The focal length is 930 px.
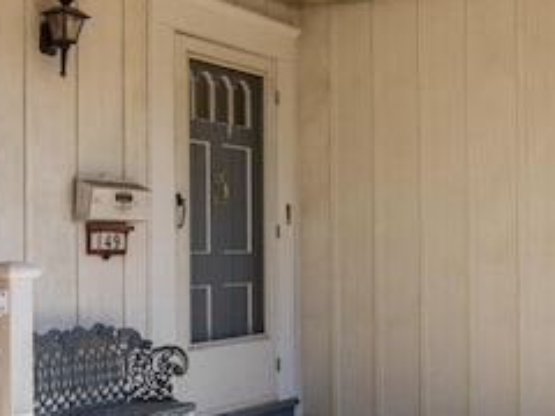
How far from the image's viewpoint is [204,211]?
502cm

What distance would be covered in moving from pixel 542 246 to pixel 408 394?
45.7 inches

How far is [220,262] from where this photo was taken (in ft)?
16.8

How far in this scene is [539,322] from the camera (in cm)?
480

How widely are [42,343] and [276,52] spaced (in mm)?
2302

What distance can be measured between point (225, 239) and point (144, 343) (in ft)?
3.14

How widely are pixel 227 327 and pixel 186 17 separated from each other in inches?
65.2

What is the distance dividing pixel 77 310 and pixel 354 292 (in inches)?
70.4

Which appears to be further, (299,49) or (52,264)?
(299,49)

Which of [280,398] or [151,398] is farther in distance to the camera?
[280,398]

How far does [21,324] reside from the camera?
10.7 ft

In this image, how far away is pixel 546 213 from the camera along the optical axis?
480cm

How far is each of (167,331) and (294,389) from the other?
3.89 feet

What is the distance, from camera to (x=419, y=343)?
17.0ft

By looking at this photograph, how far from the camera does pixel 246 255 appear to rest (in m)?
5.29

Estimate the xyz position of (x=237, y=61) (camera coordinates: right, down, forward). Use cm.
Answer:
(-21, -80, 520)

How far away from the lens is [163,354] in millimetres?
4432

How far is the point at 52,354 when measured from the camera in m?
3.98

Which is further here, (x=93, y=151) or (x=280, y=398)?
(x=280, y=398)

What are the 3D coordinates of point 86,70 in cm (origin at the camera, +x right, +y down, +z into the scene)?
(-85, -61, 433)

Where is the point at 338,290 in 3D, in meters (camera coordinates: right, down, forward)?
(0.37, 0.49, 5.47)
